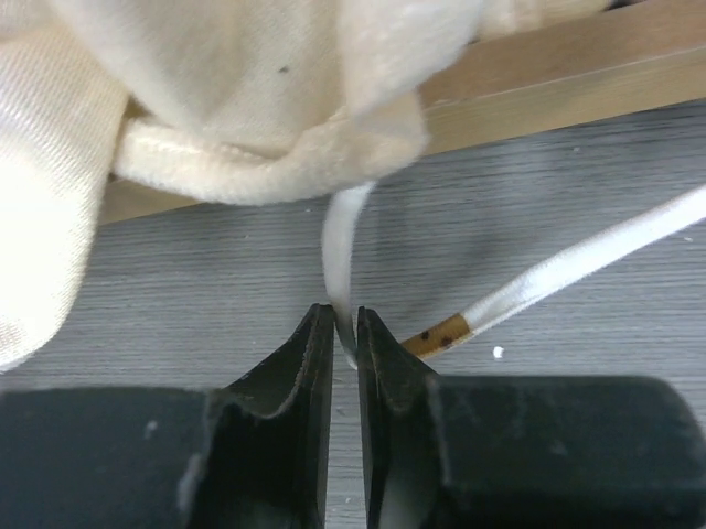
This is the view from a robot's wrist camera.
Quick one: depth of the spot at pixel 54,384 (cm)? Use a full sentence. By my estimate, the spot at pixel 54,384 is 20 cm from the camera.
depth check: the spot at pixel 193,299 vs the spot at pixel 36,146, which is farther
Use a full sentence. Of the spot at pixel 193,299 and the spot at pixel 36,146, the more distant from the viewpoint is the spot at pixel 193,299.
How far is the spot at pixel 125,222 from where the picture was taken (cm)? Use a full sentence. The spot at pixel 125,222 sits 19 cm from the camera.
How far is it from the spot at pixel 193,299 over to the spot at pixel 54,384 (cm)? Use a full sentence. Measured in 3D, the distance from the spot at pixel 193,299 to the spot at pixel 54,384 is 8 cm.
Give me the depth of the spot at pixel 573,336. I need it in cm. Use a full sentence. From the viewpoint of this photo, the spot at pixel 573,336 is 17 cm away.
